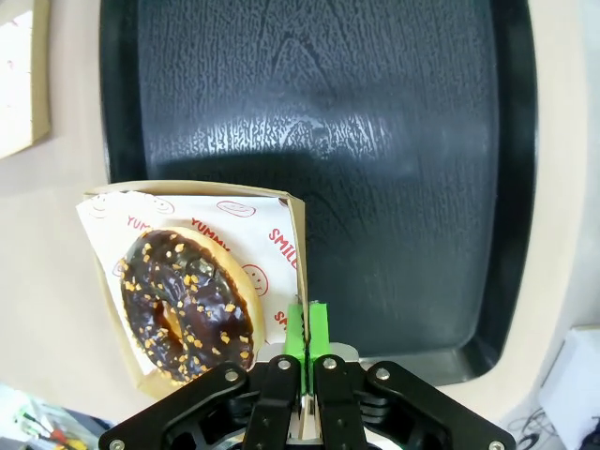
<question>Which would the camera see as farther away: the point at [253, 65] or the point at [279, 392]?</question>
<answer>The point at [253, 65], it's more distant.</answer>
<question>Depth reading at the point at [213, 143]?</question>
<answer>21.6 centimeters from the camera.</answer>
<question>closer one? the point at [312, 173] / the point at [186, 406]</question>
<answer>The point at [186, 406] is nearer the lens.</answer>
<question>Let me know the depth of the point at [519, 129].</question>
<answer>Its depth is about 19.0 centimeters.</answer>
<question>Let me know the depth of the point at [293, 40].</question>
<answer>Looks like 19.3 centimeters.</answer>
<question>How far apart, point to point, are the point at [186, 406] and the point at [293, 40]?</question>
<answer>About 20.5 centimeters, straight-line.</answer>
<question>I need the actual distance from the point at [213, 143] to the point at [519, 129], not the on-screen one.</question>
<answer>Close to 20.9 centimeters.</answer>
